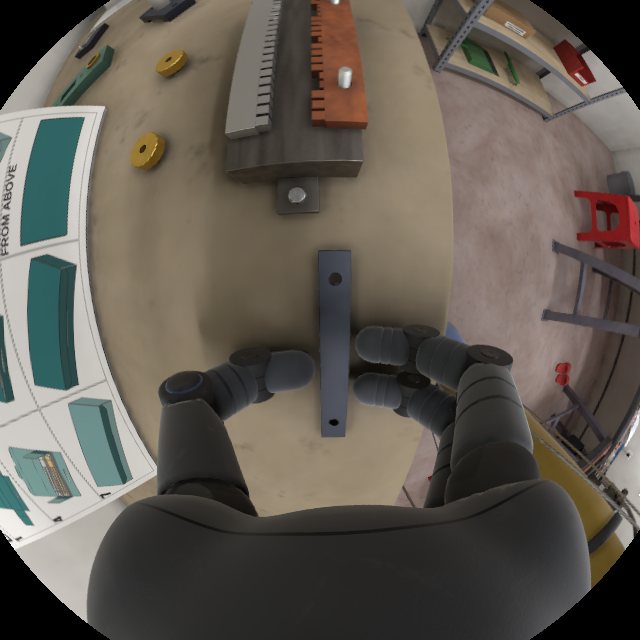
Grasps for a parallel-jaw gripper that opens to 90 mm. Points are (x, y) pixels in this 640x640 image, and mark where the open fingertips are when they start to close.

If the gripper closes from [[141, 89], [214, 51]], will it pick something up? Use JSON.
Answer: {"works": true}

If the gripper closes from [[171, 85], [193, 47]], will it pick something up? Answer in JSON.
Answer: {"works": true}

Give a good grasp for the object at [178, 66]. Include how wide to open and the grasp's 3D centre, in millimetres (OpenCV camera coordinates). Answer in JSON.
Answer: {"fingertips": [[153, 85], [199, 49]], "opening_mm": 49, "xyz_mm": [-119, -209, 76]}

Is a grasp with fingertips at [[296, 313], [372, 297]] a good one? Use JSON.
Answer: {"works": true}

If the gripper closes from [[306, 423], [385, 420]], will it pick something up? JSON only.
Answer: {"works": false, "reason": "off_balance"}

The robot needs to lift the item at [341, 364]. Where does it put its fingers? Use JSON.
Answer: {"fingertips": [[302, 356], [365, 356]]}

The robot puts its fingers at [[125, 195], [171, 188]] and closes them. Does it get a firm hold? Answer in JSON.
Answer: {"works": false, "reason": "misses"}

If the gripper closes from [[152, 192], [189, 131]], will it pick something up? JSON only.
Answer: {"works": false, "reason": "slips"}

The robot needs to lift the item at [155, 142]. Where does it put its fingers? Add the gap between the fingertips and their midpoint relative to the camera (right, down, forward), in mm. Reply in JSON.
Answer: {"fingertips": [[137, 183], [171, 125]], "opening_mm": 50, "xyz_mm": [-120, -119, 104]}

